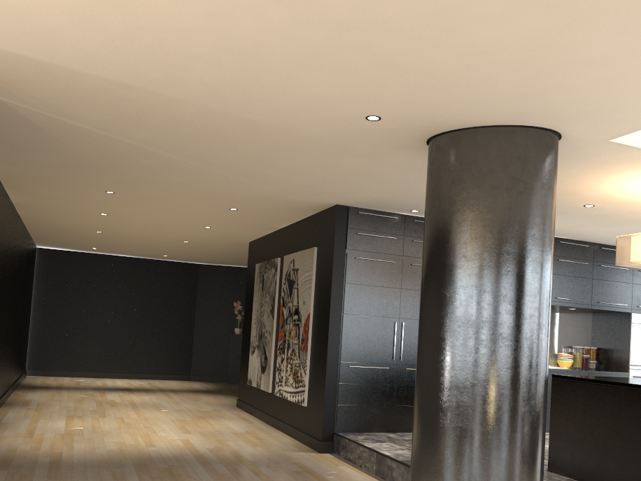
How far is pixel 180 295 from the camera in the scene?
14256 mm

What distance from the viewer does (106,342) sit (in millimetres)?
13541

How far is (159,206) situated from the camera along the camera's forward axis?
7790mm

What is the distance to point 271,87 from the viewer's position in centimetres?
378

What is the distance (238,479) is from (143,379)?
9179mm

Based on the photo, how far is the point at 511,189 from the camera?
407 centimetres

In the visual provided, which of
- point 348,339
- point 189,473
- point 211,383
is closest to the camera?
point 189,473

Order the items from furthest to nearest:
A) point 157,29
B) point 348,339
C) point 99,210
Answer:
1. point 99,210
2. point 348,339
3. point 157,29

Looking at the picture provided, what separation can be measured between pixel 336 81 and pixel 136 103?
1437mm

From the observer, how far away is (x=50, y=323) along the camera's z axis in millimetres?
13178

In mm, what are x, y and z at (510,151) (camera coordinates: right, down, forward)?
(1244, -577, 4109)

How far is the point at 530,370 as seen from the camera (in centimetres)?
391

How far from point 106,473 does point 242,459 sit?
1.38 metres

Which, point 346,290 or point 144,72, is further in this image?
point 346,290

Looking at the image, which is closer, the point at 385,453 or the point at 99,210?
the point at 385,453

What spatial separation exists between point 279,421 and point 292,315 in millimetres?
1411

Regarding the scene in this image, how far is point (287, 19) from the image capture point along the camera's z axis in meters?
2.98

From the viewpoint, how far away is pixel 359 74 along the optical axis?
3517mm

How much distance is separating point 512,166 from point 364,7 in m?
1.74

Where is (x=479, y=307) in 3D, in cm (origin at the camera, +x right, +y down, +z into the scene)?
(103, 44, 400)

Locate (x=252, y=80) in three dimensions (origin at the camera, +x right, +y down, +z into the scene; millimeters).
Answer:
(-395, -923, 3696)

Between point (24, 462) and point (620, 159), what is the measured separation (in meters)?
5.51

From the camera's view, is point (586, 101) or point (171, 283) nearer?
point (586, 101)
